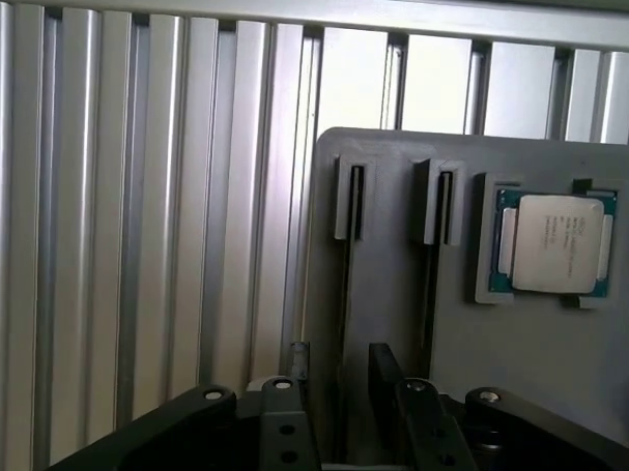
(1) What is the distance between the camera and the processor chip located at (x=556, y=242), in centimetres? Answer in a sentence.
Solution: Looking through the camera, the processor chip located at (x=556, y=242) is about 17.7 centimetres away.
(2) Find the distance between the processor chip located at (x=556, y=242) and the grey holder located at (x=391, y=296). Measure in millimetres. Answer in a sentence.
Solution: Between the processor chip located at (x=556, y=242) and the grey holder located at (x=391, y=296), the distance is 75 millimetres.
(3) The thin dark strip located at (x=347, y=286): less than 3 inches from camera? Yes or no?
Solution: No
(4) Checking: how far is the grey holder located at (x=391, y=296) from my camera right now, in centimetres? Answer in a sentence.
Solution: From the lens, the grey holder located at (x=391, y=296) is about 19.0 centimetres away.
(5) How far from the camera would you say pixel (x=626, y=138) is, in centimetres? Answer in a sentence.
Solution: Seen from the camera, pixel (x=626, y=138) lies at a depth of 19.8 centimetres.
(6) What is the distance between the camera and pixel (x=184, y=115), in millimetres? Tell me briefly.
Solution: The camera sees pixel (x=184, y=115) at a depth of 192 millimetres.
